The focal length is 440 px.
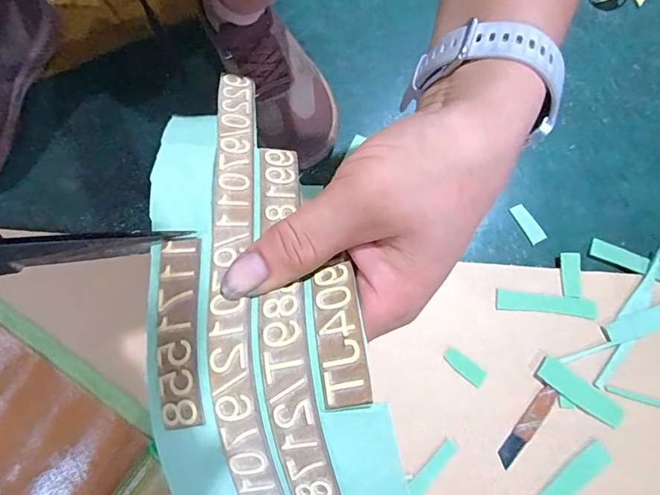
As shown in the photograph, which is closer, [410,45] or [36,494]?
[36,494]

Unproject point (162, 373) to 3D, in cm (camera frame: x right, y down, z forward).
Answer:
(-5.8, 4.3, 15.2)

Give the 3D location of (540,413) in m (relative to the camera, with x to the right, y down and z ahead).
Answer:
(0.216, 0.170, 0.444)

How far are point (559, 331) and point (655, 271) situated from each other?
5.12 inches

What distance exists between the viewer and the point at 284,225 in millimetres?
150

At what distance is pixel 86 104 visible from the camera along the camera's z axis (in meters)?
0.54

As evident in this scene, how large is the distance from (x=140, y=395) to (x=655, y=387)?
530 mm

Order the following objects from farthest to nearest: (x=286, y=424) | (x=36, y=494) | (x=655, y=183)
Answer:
(x=655, y=183), (x=36, y=494), (x=286, y=424)

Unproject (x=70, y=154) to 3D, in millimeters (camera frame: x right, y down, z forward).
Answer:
(-301, -108, 516)

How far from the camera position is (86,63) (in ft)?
1.80

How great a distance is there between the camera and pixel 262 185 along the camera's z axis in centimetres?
18.5

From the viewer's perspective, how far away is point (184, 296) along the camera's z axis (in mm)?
160

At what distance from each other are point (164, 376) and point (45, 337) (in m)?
0.39

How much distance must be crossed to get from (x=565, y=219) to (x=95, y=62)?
1.945 ft

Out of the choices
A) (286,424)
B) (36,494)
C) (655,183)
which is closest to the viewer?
(286,424)

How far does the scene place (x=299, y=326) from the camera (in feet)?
0.48

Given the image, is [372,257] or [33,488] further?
[33,488]

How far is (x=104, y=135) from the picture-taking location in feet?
1.72

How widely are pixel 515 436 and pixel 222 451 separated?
1.275 feet

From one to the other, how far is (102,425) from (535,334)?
459 mm

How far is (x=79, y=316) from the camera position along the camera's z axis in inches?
18.32

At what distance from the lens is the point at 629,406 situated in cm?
44.0

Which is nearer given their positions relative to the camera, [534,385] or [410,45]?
[534,385]
